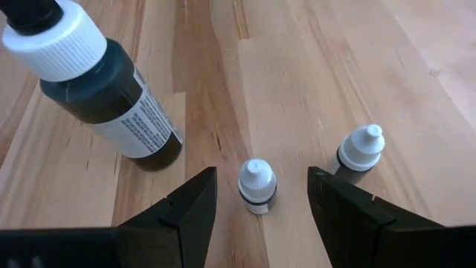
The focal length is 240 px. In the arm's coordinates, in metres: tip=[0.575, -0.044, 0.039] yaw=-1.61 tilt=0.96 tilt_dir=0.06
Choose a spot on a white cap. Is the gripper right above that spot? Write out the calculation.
White cap: at (62, 51)
Spot straight below the gripper: (264, 175)
Offset right in the picture ≈ -0.061 m
Offset up in the picture ≈ 0.020 m
Picture right, in the arm's axes = (cos(yaw), sin(yaw)) = (cos(-1.61), sin(-1.61)) = (-0.039, -0.999)
Picture up, in the arm's axes = (-sin(yaw), cos(yaw)) = (0.999, -0.039)
Move = offset right * picture right + offset up * picture up = -0.061 * (-0.039, -0.999) + 0.020 * (0.999, -0.039) = (0.022, 0.060) m
New position = tip + move = (0.575, -0.044) + (0.022, 0.060) = (0.597, 0.016) m
Length of the move = sqrt(0.022^2 + 0.060^2) = 0.064 m
Lined up (within 0.02 m)? 0.064 >= 0.02, so no
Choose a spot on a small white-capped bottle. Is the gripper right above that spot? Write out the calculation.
Small white-capped bottle: at (256, 181)
Spot straight below the gripper: (264, 175)
Offset right in the picture ≈ -0.003 m
Offset up in the picture ≈ -0.006 m
Picture right, in the arm's axes = (cos(yaw), sin(yaw)) = (cos(-1.61), sin(-1.61)) = (-0.039, -0.999)
Picture up, in the arm's axes = (-sin(yaw), cos(yaw)) = (0.999, -0.039)
Move = offset right * picture right + offset up * picture up = -0.003 * (-0.039, -0.999) + (-0.006) * (0.999, -0.039) = (-0.006, 0.003) m
New position = tip + move = (0.575, -0.044) + (-0.006, 0.003) = (0.569, -0.041) m
Length of the move = sqrt((-0.006)^2 + 0.003^2) = 0.007 m
Lined up (within 0.02 m)? 0.007 < 0.02, so yes
